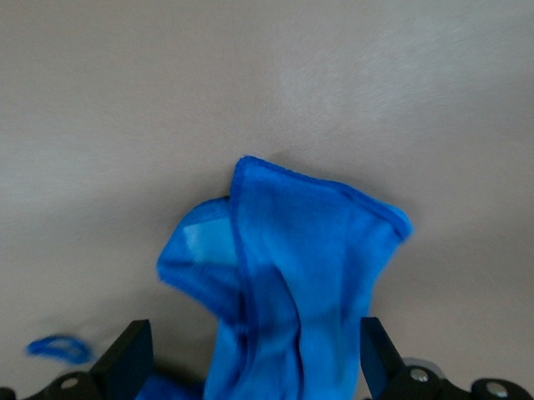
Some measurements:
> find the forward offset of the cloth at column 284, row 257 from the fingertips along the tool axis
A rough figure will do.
2 cm
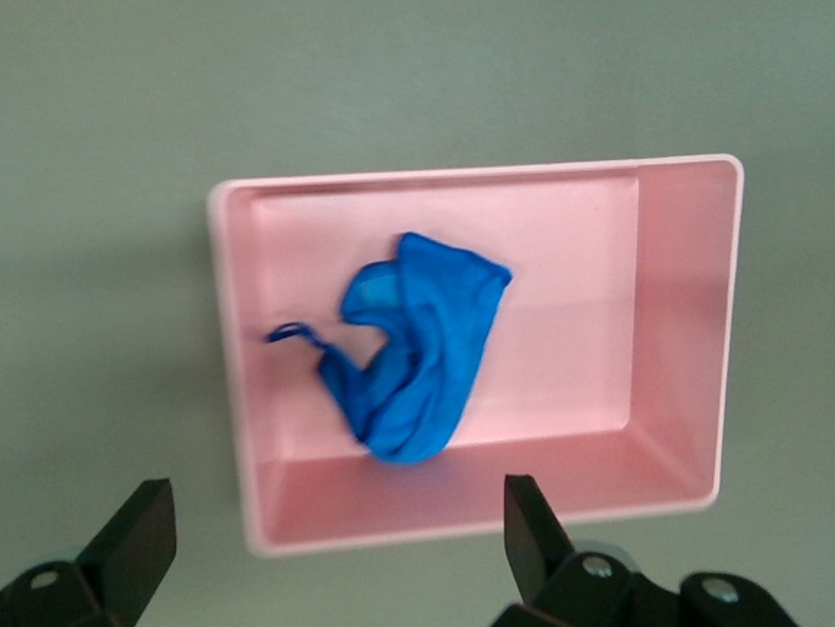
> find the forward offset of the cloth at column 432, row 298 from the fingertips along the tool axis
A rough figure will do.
25 cm
